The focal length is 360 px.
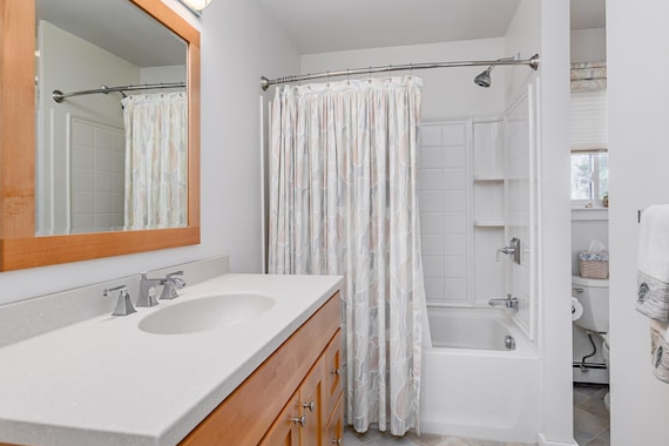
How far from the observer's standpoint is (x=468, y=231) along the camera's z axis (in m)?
2.76

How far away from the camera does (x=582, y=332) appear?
254 cm

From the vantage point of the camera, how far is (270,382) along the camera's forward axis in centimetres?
88

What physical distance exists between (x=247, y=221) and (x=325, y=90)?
2.88 feet

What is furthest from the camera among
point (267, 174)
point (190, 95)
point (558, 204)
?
point (267, 174)

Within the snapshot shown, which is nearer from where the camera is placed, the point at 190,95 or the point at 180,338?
the point at 180,338

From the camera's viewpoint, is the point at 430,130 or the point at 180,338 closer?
the point at 180,338

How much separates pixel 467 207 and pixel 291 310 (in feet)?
6.82

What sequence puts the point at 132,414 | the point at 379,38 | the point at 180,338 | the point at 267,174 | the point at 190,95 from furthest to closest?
the point at 379,38 > the point at 267,174 > the point at 190,95 > the point at 180,338 > the point at 132,414

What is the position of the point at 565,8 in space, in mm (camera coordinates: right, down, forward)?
(1186, -1102, 1764)

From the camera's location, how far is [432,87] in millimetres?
2795

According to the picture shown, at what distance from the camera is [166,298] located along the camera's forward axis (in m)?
1.25

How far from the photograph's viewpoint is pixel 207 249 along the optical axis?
5.45 ft

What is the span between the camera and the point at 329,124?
203 centimetres

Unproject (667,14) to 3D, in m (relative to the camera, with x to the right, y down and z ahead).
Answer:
(0.80, -0.50, 0.82)

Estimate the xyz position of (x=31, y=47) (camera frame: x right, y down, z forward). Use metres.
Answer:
(-0.77, -0.45, 0.91)

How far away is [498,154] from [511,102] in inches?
15.7

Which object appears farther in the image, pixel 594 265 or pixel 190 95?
pixel 594 265

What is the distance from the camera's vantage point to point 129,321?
3.34 feet

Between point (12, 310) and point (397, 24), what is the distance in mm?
2566

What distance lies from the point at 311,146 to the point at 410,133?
0.56 m

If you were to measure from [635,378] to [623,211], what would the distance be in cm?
48

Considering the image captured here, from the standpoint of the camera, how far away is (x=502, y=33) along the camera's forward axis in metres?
2.59
